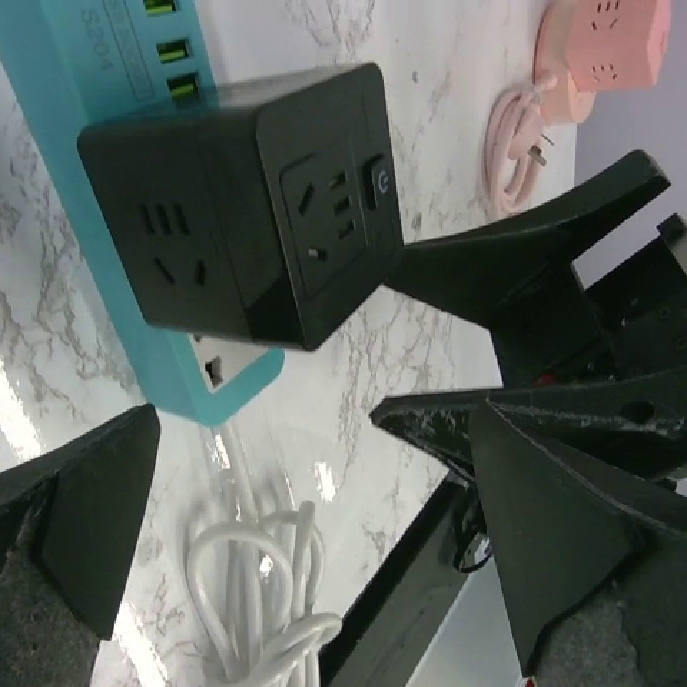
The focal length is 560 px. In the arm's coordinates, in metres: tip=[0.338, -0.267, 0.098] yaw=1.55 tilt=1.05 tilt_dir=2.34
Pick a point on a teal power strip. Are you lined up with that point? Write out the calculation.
Teal power strip: pixel (85, 60)
Spot straight below the gripper: (157, 373)
Gap right in the picture ≈ -0.026 m
Gap up in the picture ≈ 0.090 m
Picture right, in the arm's axes = (cos(yaw), sin(yaw)) = (cos(1.55), sin(1.55)) = (0.021, 1.000)
Picture up, in the arm's axes = (-sin(yaw), cos(yaw)) = (-1.000, 0.021)
Move = gap right × picture right + gap up × picture up = -0.026 × (0.021, 1.000) + 0.090 × (-1.000, 0.021) = (-0.091, -0.024) m
Target = tip + move = (0.338, -0.267) + (-0.091, -0.024) = (0.247, -0.291) m
Length of the move = √((-0.091)² + (-0.024)²) = 0.094 m
Lined up (within 0.02 m)? 0.094 ≥ 0.02, so no
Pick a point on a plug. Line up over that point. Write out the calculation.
Plug: pixel (246, 196)
Spot straight below the gripper: (157, 373)
Gap right in the picture ≈ -0.022 m, ignoring height (the point only appears right of the landing spot because of the viewpoint)
Gap up in the picture ≈ 0.056 m
Picture right, in the arm's axes = (cos(yaw), sin(yaw)) = (cos(1.55), sin(1.55)) = (0.021, 1.000)
Picture up, in the arm's axes = (-sin(yaw), cos(yaw)) = (-1.000, 0.021)
Move = gap right × picture right + gap up × picture up = -0.022 × (0.021, 1.000) + 0.056 × (-1.000, 0.021) = (-0.056, -0.021) m
Target = tip + move = (0.338, -0.267) + (-0.056, -0.021) = (0.282, -0.288) m
Length of the move = √((-0.056)² + (-0.021)²) = 0.060 m
Lined up before moving (within 0.02 m)? 0.060 ≥ 0.02, so no
